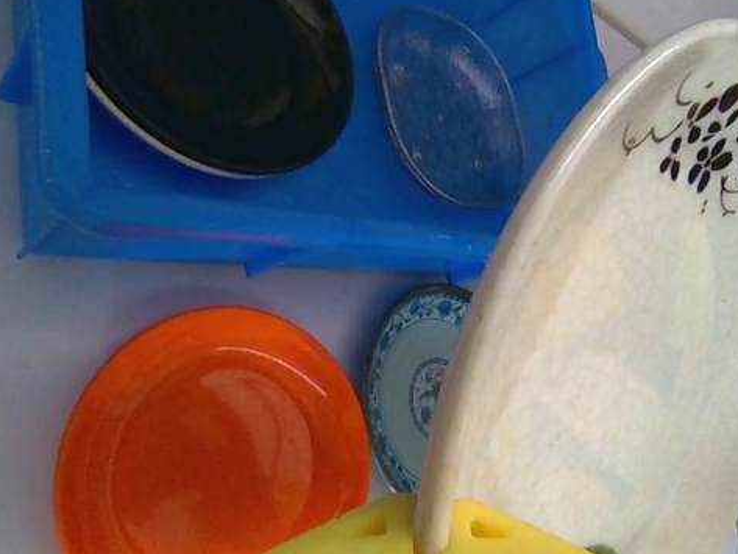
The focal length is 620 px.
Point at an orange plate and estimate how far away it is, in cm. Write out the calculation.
Pixel: (211, 453)
Edges: (59, 546), (335, 361)
Apparent span = √((335 - 59)² + (546 - 361)²) = 332 px
Physical span ≈ 14.5 cm
Depth = focal length × physical span / apparent span = 620 × 14.5 / 332 = 27.1 cm
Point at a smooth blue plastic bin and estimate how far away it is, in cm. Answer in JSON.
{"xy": [298, 228], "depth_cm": 22.4}
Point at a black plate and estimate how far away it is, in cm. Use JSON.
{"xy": [220, 47], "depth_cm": 30.1}
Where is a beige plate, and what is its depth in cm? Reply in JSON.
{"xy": [624, 336], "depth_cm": 13.8}
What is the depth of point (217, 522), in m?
0.274
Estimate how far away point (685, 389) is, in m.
0.165
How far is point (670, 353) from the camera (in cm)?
15.5
